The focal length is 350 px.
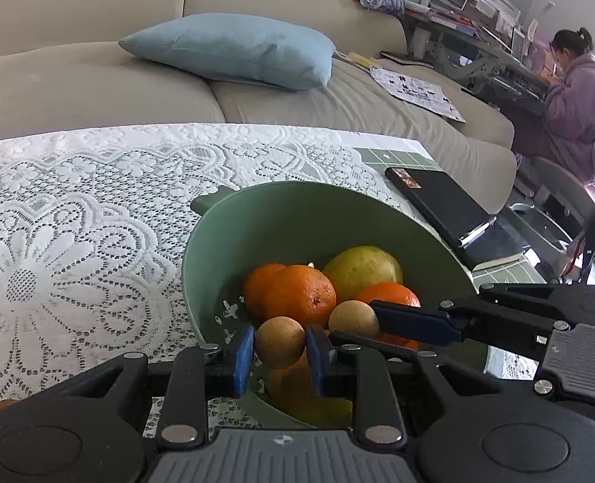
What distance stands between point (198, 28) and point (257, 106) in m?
0.233

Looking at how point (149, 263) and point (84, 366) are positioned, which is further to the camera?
point (149, 263)

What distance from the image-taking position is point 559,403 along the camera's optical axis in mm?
82

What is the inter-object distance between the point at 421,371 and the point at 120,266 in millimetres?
249

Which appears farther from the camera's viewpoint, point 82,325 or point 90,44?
point 90,44

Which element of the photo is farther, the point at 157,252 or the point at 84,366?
the point at 157,252

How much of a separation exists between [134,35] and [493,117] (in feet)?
3.613

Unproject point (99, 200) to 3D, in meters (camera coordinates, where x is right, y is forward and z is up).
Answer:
(-0.200, 0.309, 0.043)

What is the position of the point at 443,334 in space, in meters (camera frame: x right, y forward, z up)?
(0.072, 0.155, -0.045)

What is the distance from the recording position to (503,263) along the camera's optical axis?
417mm

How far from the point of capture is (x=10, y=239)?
0.239m

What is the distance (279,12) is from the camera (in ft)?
3.466

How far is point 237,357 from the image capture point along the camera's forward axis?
11.3cm

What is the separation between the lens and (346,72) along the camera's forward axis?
914mm

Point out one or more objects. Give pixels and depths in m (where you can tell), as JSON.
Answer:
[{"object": "person", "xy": [578, 94]}, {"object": "yellow-green pear", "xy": [364, 266], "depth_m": 0.244}, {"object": "small round brown fruit", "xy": [281, 343], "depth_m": 0.141}, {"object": "green bowl", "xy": [295, 215], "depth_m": 0.267}, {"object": "black notebook", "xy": [443, 206], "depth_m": 0.463}]

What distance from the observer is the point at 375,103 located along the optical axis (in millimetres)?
782

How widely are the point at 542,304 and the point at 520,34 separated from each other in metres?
1.998

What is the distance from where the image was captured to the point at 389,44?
131.9 centimetres
